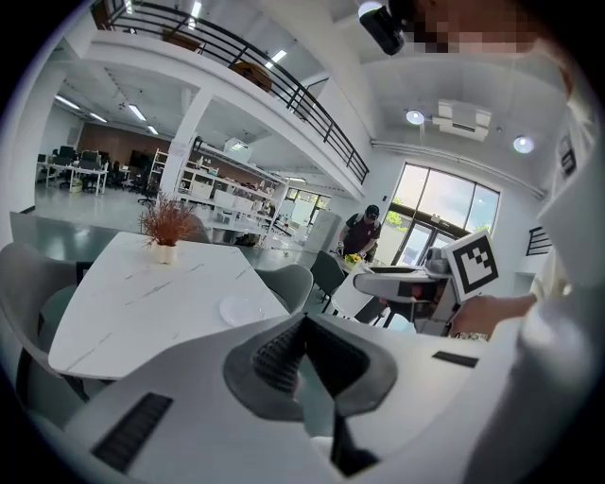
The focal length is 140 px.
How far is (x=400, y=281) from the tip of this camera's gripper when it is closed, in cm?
11.6

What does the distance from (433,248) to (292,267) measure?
2.897ft

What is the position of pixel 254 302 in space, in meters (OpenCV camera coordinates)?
(-0.179, 0.225, 0.497)

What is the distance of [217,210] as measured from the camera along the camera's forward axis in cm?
272.9

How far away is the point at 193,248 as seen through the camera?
2.126 ft

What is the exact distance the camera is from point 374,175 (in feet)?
15.605

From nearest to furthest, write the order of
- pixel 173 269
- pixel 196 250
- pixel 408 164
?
1. pixel 173 269
2. pixel 196 250
3. pixel 408 164

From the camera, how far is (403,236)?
13.937 feet

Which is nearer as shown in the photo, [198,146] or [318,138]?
[198,146]

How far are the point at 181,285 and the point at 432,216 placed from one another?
18.834 ft

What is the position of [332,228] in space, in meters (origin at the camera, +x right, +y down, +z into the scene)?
(1.097, -0.518, 5.166)

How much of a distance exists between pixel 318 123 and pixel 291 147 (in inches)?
39.57

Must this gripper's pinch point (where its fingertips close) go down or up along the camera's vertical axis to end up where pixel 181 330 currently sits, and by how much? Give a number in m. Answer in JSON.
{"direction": "down", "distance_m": 0.170}

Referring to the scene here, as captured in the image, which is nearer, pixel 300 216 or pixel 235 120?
pixel 235 120

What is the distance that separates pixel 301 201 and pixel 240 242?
11.730 feet

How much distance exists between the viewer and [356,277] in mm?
183

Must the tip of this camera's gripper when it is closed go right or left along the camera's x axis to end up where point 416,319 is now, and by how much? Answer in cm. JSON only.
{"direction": "right", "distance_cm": 14.8}

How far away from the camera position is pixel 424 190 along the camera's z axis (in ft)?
12.725

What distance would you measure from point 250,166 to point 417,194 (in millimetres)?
5228

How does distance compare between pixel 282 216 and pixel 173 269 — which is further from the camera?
pixel 282 216

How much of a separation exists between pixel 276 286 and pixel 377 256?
4.720 metres

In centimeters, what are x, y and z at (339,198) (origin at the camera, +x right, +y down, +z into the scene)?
(150.4, -179.0, 550.1)

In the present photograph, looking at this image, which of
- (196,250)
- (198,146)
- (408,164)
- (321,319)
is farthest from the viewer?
(408,164)

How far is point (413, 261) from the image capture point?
158.13 inches

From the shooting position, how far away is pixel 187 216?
44.5 centimetres

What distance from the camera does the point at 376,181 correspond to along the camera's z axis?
470.1 cm

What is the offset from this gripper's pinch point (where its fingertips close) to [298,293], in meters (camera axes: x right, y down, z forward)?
(-0.035, 0.268, 0.751)
